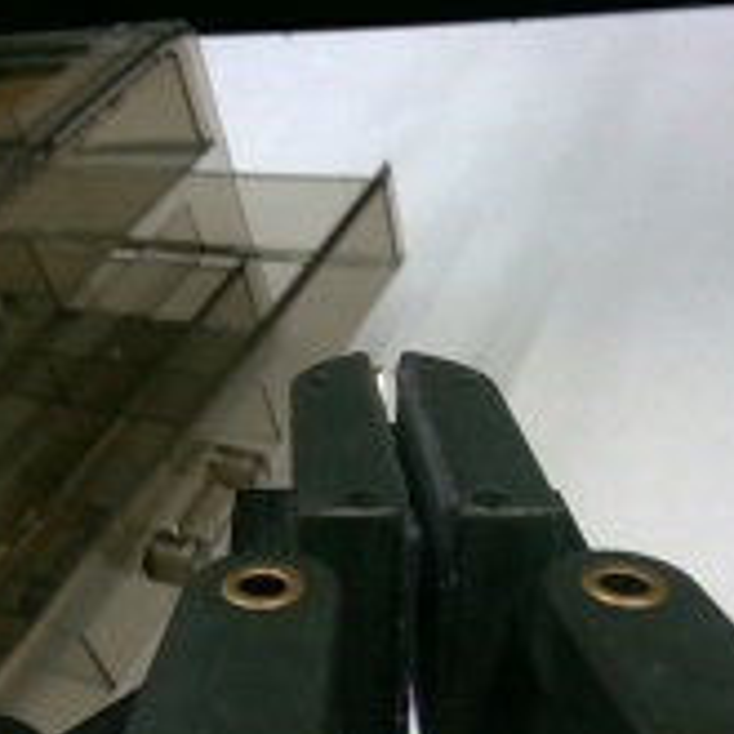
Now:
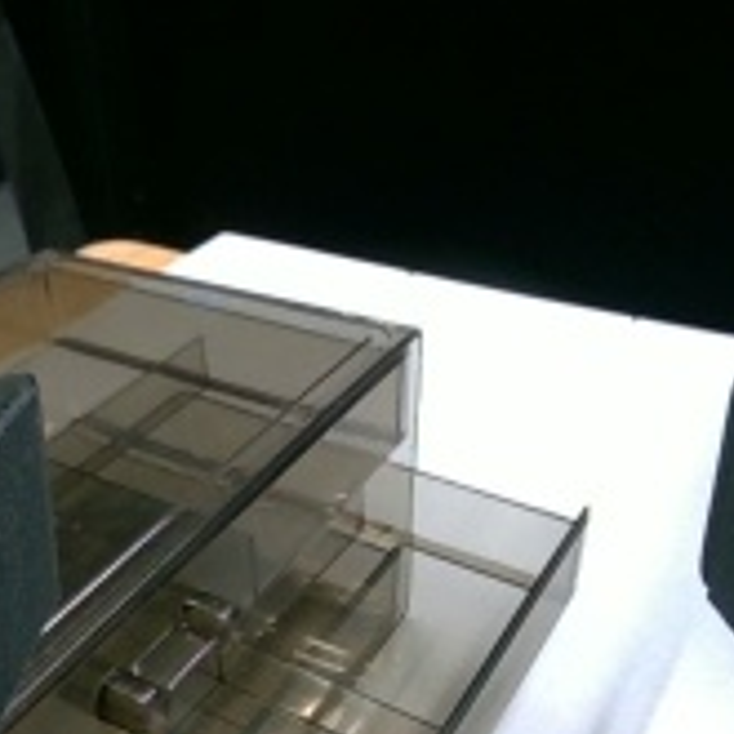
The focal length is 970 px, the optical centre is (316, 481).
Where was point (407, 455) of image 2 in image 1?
[219, 162]
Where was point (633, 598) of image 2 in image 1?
[501, 275]
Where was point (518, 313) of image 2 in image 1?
[395, 46]
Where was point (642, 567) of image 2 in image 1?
[511, 246]
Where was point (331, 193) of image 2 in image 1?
[251, 2]
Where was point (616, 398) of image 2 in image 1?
[491, 100]
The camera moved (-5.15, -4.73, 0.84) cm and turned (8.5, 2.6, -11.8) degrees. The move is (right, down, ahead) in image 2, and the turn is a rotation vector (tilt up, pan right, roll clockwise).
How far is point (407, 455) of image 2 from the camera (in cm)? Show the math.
Match in image 1: (219, 162)
Lens distortion: small
Without the rotation = (219, 162) rotated by (-8.5, -2.6, 11.8) degrees = (230, 296)
Disparity in x = 230 - 407 = -177 px
Pixels from centre = 230 - 316 = -86 px
Depth = (focal length * move right - pixels from centre * move ahead) / disparity = (970 * (-5.15) - (-86) * 0.84) / (-177) = (-4995.5 - (-72.24)) / (-177) = -4923.26 / (-177) = 27.8 cm
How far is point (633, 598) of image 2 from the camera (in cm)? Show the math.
Match in image 1: (501, 275)
Lens distortion: small
Without the rotation = (501, 275) rotated by (-8.5, -2.6, 11.8) degrees = (476, 458)
Disparity in x = 476 - 633 = -157 px
Pixels from centre = 476 - 316 = 160 px
Depth = (focal length * move right - pixels from centre * move ahead) / disparity = (970 * (-5.15) - 160 * 0.84) / (-157) = (-4995.5 - 134.4) / (-157) = -5129.9 / (-157) = 32.7 cm
